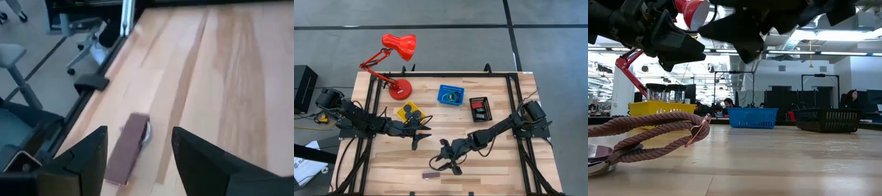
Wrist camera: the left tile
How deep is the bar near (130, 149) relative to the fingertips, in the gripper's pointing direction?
Roughly 80 millimeters.
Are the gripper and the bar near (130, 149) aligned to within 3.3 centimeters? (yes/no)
no
